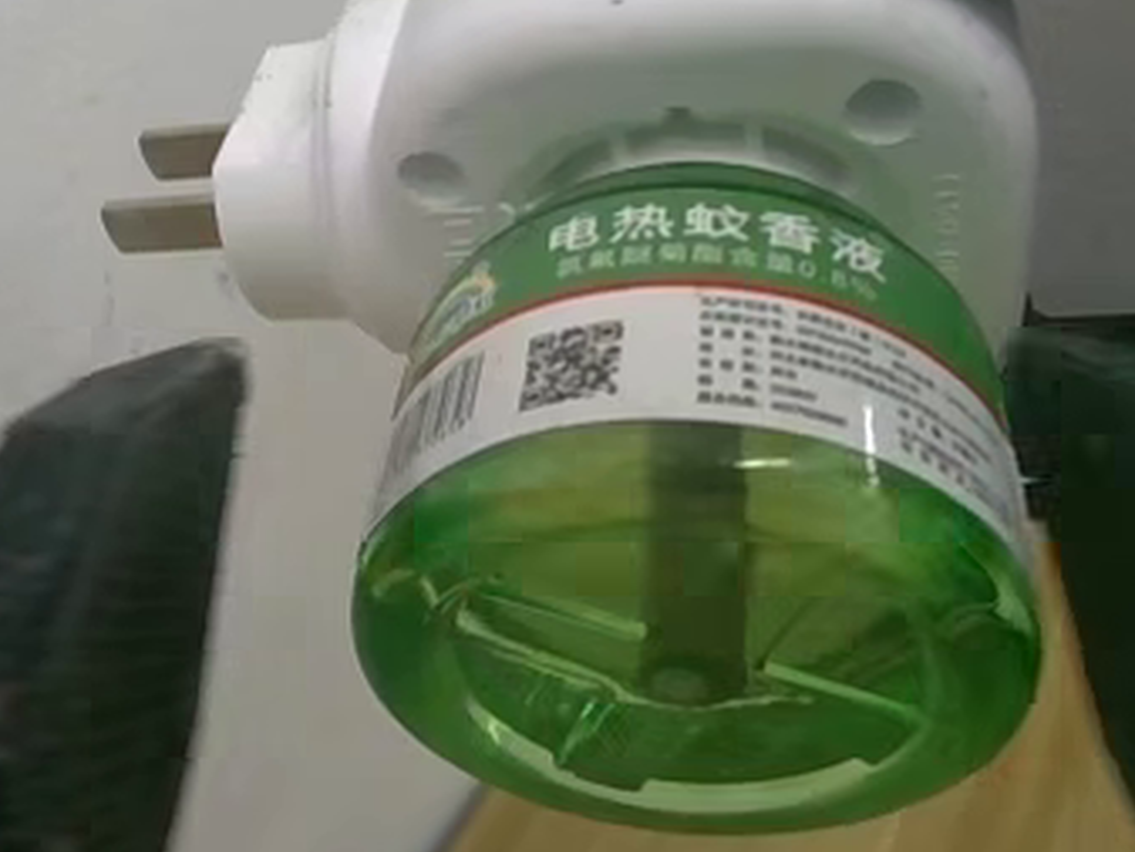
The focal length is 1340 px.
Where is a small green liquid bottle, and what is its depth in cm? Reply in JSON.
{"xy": [692, 574], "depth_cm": 7.5}
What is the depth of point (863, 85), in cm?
9.2
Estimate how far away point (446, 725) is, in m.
0.086
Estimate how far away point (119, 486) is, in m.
0.076
